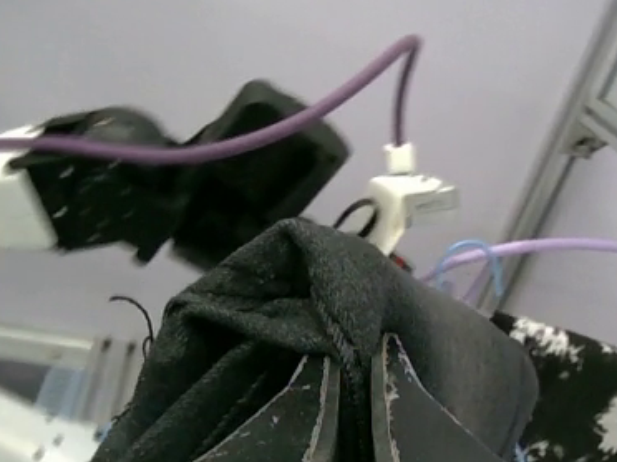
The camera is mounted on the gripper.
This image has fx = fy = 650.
Seen from the camera, the surface at (500, 73) lies at a depth of 68.7 cm.
The z-distance from the camera to the surface at (223, 313) is 13.3 cm.
From the lens, the surface at (233, 328) is about 13.4 cm away.
The range from the camera to the surface at (294, 428) is 9.1 cm.
The surface at (420, 138) appears at a camera distance of 72.1 cm.
Seen from the camera, the surface at (315, 80) lies at a depth of 67.3 cm.
The actual distance between the surface at (315, 80) and the surface at (223, 313) is close to 56.6 cm.
